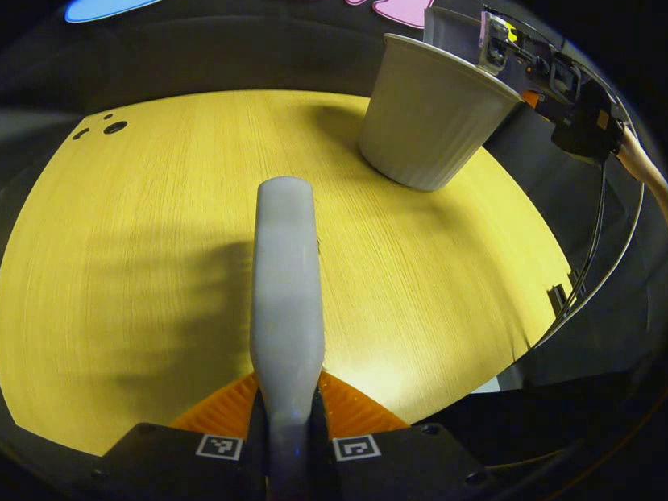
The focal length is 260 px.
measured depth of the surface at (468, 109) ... 24.1 centimeters.
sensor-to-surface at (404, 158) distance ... 34.7 centimeters.
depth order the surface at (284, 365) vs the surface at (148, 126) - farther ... The surface at (148, 126).
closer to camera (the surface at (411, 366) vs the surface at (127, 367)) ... The surface at (127, 367).
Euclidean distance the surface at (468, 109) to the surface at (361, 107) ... 37.2 centimeters.
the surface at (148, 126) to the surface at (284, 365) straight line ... 51.1 centimeters.
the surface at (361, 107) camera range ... 54.1 centimeters.
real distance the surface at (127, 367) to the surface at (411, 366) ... 27.8 centimeters.
